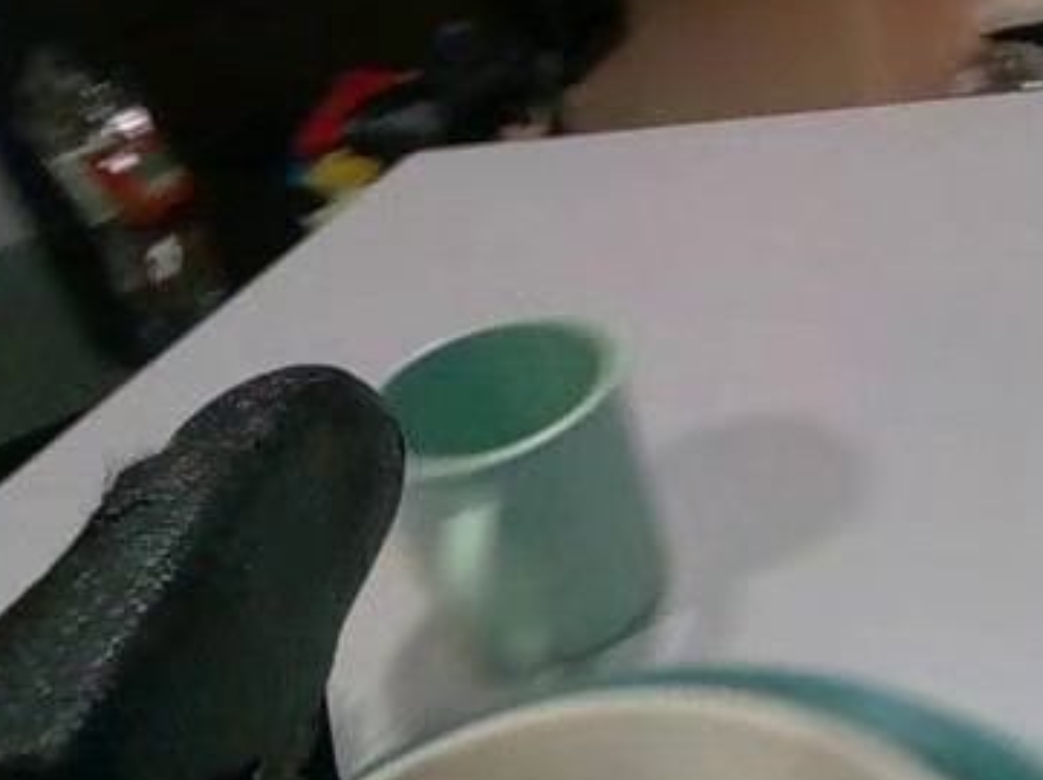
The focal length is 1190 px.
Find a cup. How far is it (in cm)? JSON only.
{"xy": [527, 483], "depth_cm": 29.0}
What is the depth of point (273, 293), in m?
0.650
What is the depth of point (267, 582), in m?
0.075
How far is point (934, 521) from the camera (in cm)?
34.2
